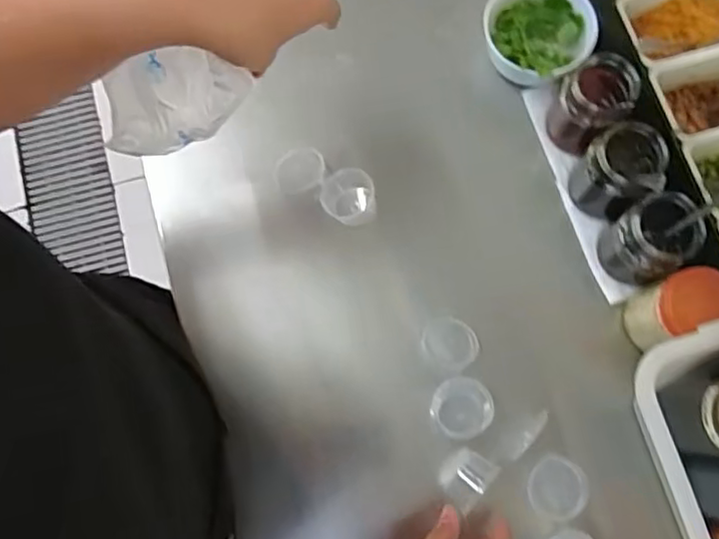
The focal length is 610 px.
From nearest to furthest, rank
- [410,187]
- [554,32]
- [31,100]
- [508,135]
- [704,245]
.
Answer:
1. [31,100]
2. [704,245]
3. [554,32]
4. [508,135]
5. [410,187]

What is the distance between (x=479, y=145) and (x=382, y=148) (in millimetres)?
114

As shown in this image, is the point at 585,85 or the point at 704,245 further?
the point at 585,85

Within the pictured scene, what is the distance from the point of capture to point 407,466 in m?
0.721

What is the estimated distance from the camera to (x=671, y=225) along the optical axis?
1.700ft

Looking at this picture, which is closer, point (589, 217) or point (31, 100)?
point (31, 100)

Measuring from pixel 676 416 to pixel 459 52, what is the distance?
1.387ft

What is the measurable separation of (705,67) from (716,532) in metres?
0.402

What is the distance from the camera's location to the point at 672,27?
56.3cm

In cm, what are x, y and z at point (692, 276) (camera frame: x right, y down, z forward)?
(26.8, 0.6, 48.1)

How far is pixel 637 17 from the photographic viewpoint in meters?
0.566

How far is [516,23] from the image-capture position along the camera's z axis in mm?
601

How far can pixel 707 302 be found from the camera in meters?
0.470

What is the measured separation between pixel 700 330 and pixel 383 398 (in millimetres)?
420

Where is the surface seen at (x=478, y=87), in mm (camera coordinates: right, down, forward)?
(132, -201, 670)

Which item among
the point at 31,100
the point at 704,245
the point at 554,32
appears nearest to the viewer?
the point at 31,100

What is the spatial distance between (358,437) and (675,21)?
57.1cm

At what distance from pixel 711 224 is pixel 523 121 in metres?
0.244

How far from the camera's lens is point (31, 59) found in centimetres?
35.6

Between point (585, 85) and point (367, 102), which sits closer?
point (585, 85)

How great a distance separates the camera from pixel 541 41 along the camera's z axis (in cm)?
59.8

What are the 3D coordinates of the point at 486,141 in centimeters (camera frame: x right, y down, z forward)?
(14.5, -14.6, 69.2)

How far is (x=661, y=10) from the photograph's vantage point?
56.1 centimetres
